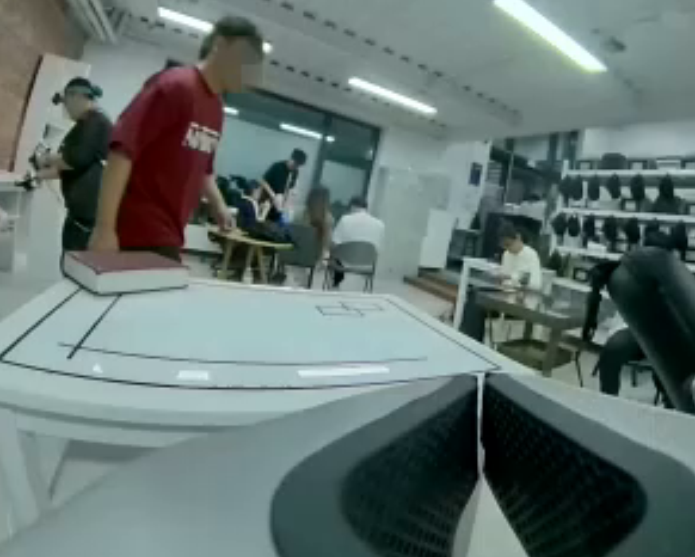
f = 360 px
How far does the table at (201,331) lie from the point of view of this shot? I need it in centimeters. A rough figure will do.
It's about 64 centimeters away.
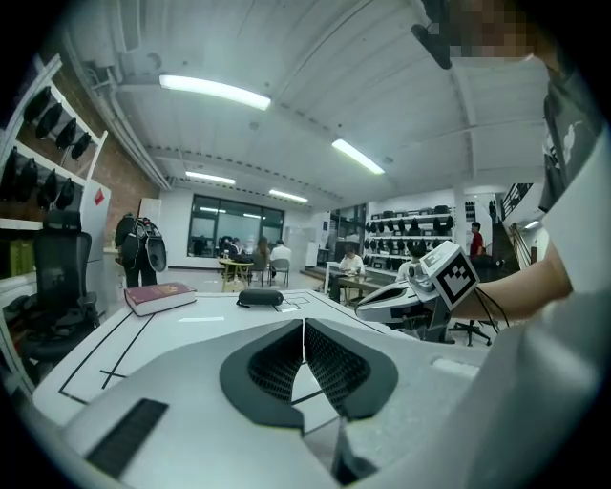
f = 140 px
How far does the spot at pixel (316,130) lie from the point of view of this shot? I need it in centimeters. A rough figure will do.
It's about 185 centimeters away.
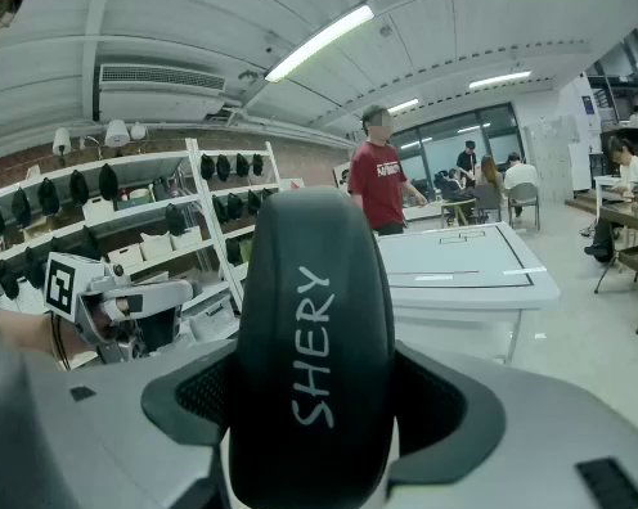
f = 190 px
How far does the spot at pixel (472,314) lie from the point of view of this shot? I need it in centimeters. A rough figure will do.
It's about 32 centimeters away.
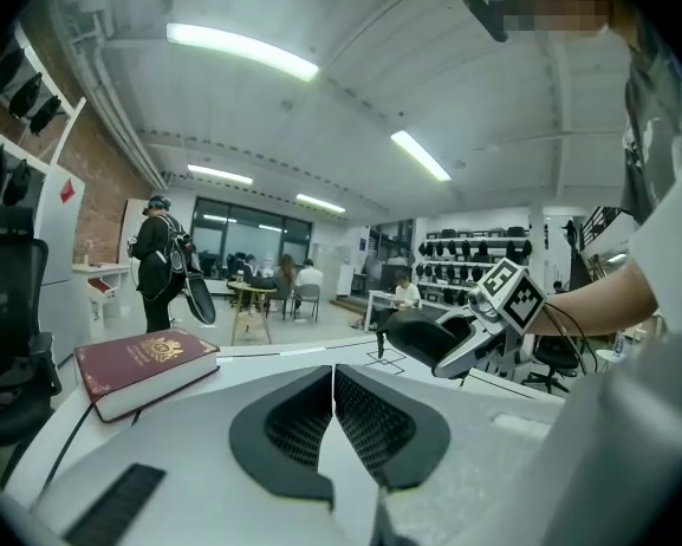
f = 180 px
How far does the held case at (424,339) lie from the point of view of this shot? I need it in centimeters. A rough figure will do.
It's about 22 centimeters away.
